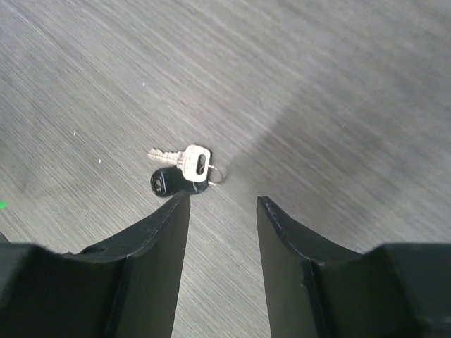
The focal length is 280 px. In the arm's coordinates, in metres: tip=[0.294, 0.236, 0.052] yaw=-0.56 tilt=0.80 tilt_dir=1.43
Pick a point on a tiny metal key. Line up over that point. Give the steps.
Tiny metal key: at (192, 161)
Spot straight below the gripper: (244, 187)
Error right in the picture ≈ -0.039 m
Error up in the picture ≈ 0.015 m
Picture right, in the arm's axes = (cos(yaw), sin(yaw)) = (cos(-0.56), sin(-0.56)) = (0.847, -0.531)
Picture up, in the arm's axes = (-sin(yaw), cos(yaw)) = (0.531, 0.847)
Move = error right · picture right + error up · picture up = -0.039 · (0.847, -0.531) + 0.015 · (0.531, 0.847) = (-0.025, 0.033) m
Goal = tip + move = (0.294, 0.236) + (-0.025, 0.033) = (0.269, 0.269) m
Distance to move = √((-0.025)² + 0.033²) = 0.041 m
Already lined up (within 0.02 m)? 0.041 ≥ 0.02, so no
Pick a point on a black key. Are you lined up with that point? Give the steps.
Black key: at (168, 181)
Spot straight below the gripper: (244, 187)
Error right in the picture ≈ -0.054 m
Error up in the picture ≈ 0.001 m
Picture right, in the arm's axes = (cos(yaw), sin(yaw)) = (cos(-0.56), sin(-0.56)) = (0.847, -0.531)
Picture up, in the arm's axes = (-sin(yaw), cos(yaw)) = (0.531, 0.847)
Move = error right · picture right + error up · picture up = -0.054 · (0.847, -0.531) + 0.001 · (0.531, 0.847) = (-0.045, 0.030) m
Goal = tip + move = (0.294, 0.236) + (-0.045, 0.030) = (0.249, 0.266) m
Distance to move = √((-0.045)² + 0.030²) = 0.054 m
Lined up (within 0.02 m)? 0.054 ≥ 0.02, so no
